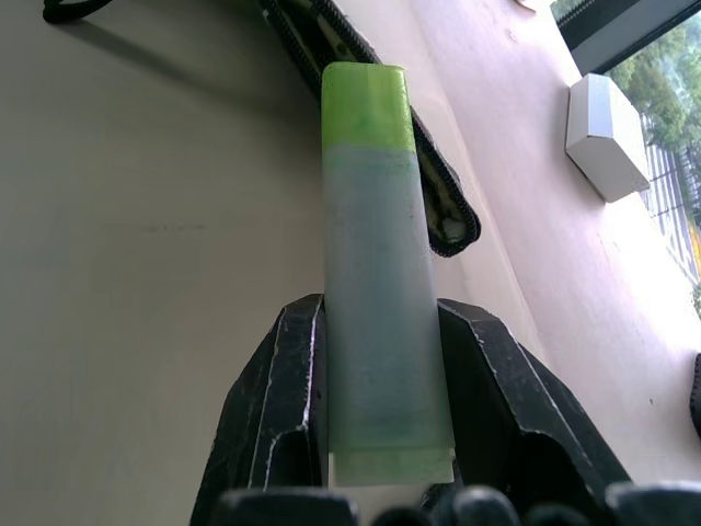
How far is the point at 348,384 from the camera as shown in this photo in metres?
0.081

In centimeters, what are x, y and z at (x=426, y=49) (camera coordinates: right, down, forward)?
(5.9, -15.3, 30.9)

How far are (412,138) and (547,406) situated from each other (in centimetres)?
7.2

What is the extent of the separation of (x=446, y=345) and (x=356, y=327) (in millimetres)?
18

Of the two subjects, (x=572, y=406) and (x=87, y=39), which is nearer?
(x=572, y=406)

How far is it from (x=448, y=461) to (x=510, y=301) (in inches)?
7.14

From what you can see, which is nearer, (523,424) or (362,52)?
(523,424)

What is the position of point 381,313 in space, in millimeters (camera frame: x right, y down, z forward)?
(7, 10, 87)

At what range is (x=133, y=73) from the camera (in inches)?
6.44

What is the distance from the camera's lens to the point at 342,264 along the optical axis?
9.3 centimetres

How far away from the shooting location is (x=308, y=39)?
0.531ft

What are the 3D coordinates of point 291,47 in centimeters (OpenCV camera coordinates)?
(-2.0, -8.1, 16.2)

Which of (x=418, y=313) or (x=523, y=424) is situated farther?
(x=418, y=313)

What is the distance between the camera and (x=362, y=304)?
88 millimetres

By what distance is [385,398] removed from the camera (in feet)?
0.262

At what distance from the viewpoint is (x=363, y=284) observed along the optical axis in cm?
9.0

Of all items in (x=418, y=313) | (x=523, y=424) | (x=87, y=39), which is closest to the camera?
(x=523, y=424)

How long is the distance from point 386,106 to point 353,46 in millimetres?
63

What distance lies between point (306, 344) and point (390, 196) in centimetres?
4.2

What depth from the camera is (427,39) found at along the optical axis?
0.318m

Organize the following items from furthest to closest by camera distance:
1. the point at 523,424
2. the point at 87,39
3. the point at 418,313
the point at 87,39
the point at 418,313
the point at 523,424

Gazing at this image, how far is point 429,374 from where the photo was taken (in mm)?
82
